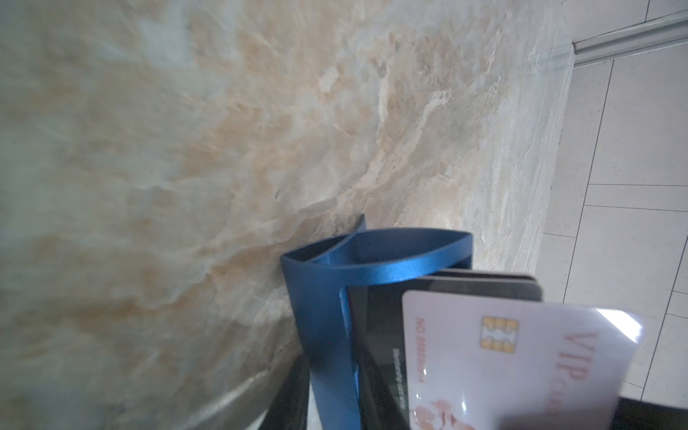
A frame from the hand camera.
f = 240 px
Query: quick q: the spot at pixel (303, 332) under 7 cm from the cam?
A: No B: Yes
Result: A
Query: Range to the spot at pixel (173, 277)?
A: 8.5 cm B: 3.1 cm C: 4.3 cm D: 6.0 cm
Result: D
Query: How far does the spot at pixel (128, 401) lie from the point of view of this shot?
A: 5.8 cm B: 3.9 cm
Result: A
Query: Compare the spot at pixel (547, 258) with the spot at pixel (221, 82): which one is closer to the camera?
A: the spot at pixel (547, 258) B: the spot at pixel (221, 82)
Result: B
